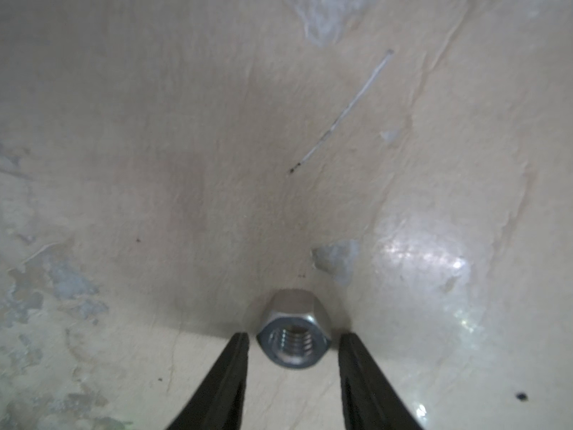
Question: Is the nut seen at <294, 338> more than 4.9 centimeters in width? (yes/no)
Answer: No

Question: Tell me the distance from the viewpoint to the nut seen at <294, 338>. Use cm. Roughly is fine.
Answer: 9 centimeters

